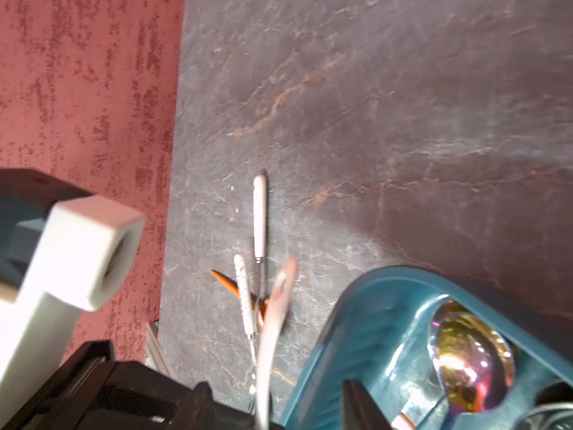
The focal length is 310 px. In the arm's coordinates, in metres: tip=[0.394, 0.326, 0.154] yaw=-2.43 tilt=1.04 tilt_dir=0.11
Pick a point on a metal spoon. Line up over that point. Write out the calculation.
Metal spoon: pixel (474, 361)
Going straight down, the gripper lands at: (455, 337)
Gap right in the image ≈ 0.009 m
Gap up in the image ≈ -0.010 m
Image right, in the arm's axes = (cos(yaw), sin(yaw)) = (cos(-2.43), sin(-2.43)) = (-0.757, -0.653)
Image up, in the arm's axes = (-sin(yaw), cos(yaw)) = (0.653, -0.757)
Move = gap right × image right + gap up × image up = 0.009 × (-0.757, -0.653) + (-0.010) × (0.653, -0.757) = (-0.013, 0.002) m
New position = tip + move = (0.394, 0.326) + (-0.013, 0.002) = (0.381, 0.328) m
Distance to move = √((-0.013)² + 0.002²) = 0.013 m
Lined up before the move (within 0.02 m)? 0.013 < 0.02, so yes
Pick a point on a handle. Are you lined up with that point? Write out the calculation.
Handle: pixel (260, 189)
Going straight down, the gripper lands at: (455, 337)
Gap right in the image ≈ -0.198 m
Gap up in the image ≈ 0.095 m
Image right, in the arm's axes = (cos(yaw), sin(yaw)) = (cos(-2.43), sin(-2.43)) = (-0.757, -0.653)
Image up, in the arm's axes = (-sin(yaw), cos(yaw)) = (0.653, -0.757)
Move = gap right × image right + gap up × image up = -0.198 × (-0.757, -0.653) + 0.095 × (0.653, -0.757) = (0.212, 0.057) m
New position = tip + move = (0.394, 0.326) + (0.212, 0.057) = (0.606, 0.383) m
Distance to move = √(0.212² + 0.057²) = 0.220 m
Lined up (within 0.02 m)? 0.220 ≥ 0.02, so no
